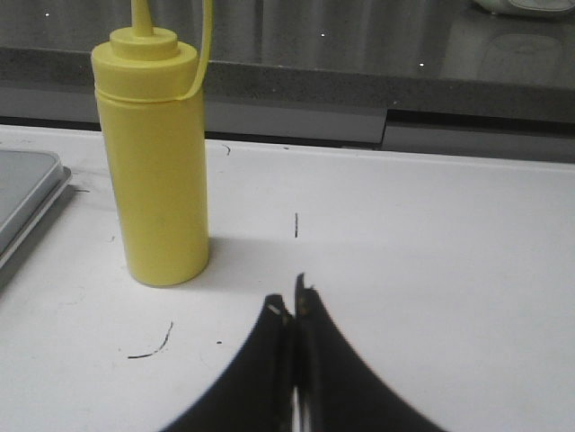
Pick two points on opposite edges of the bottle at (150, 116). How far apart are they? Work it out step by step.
Real span: about 17.7 cm
Edge pixels: (148, 284), (152, 22)
Apparent span = sqrt((152 - 148)^2 + (284 - 22)^2) = 262 px
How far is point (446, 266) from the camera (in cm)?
36.8
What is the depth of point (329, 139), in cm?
54.7
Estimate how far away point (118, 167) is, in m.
0.27
